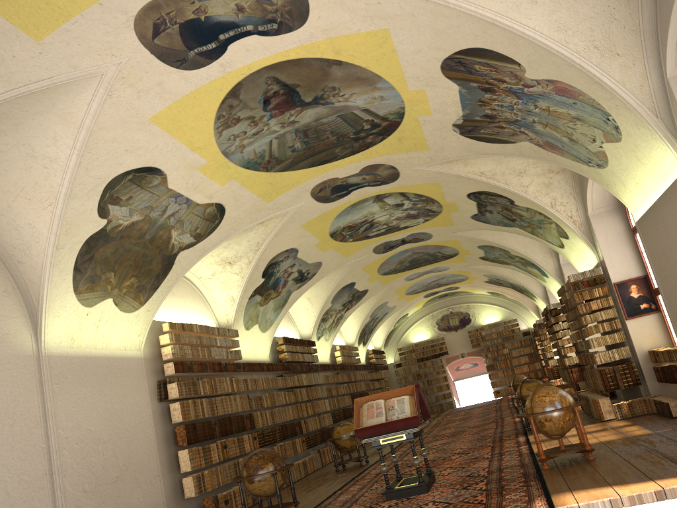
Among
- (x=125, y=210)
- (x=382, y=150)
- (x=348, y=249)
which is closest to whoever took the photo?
(x=125, y=210)

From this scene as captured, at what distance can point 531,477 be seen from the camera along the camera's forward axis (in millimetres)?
9887

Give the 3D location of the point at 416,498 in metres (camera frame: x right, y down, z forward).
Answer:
(1.39, 4.17, 10.52)

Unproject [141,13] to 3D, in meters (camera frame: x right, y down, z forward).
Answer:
(-2.62, -3.35, 7.79)

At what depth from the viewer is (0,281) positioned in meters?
10.4

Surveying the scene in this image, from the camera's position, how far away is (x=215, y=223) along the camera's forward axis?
14147mm

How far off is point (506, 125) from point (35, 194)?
8.81 metres

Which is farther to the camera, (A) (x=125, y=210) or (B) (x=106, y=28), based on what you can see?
(A) (x=125, y=210)

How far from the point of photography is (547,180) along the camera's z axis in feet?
50.9

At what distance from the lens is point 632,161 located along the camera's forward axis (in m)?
9.89

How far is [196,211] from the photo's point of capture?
13.2 m

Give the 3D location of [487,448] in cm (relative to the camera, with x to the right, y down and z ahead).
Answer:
(379, 466, 1491)

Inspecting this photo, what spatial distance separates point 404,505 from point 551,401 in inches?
125

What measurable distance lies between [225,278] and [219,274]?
252 millimetres

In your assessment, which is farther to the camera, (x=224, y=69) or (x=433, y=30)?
(x=224, y=69)

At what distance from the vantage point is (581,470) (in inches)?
380

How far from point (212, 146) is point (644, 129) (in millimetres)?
7550

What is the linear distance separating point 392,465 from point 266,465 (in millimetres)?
5495

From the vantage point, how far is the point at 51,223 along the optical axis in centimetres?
1021

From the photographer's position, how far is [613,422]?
47.4 feet

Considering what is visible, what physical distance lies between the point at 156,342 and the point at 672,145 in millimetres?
11814

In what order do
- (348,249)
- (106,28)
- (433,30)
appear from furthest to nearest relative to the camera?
(348,249)
(433,30)
(106,28)

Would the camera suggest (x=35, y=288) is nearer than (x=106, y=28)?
No
